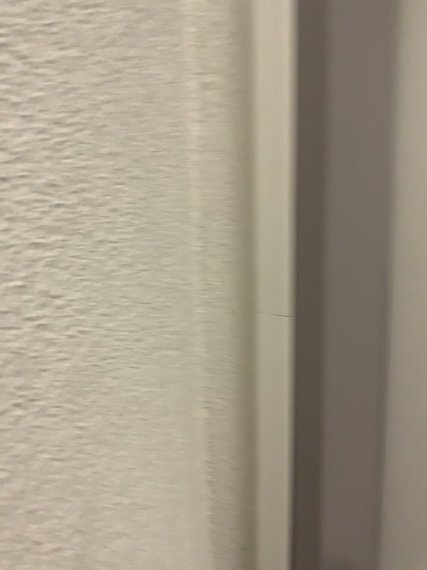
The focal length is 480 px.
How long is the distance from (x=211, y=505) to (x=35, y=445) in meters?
0.35

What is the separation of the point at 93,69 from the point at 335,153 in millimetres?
272

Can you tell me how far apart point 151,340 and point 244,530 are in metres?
0.28

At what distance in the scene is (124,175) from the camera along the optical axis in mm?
317

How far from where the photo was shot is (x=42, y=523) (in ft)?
0.73

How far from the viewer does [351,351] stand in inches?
18.1

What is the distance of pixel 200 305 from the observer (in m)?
0.46

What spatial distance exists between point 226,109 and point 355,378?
0.29 metres

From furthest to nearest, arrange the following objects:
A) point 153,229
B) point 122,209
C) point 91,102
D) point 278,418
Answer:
point 278,418, point 153,229, point 122,209, point 91,102

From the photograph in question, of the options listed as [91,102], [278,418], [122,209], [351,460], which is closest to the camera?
[91,102]

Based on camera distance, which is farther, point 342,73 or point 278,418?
point 278,418

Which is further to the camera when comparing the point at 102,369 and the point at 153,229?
the point at 153,229

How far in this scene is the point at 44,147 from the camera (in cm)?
23

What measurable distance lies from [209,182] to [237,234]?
6 centimetres

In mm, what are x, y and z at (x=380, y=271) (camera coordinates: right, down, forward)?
(173, -7, 492)

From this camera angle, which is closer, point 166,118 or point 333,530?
point 166,118

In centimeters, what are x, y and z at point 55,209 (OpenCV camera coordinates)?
(-8, -4, 24)

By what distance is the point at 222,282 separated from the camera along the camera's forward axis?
1.54 ft

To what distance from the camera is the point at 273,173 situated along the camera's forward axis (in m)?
0.40

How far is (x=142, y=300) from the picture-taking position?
1.15 ft

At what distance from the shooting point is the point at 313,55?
14.9 inches

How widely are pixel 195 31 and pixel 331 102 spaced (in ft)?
0.44

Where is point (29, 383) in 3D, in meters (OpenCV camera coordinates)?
(-0.09, 0.05, 0.23)
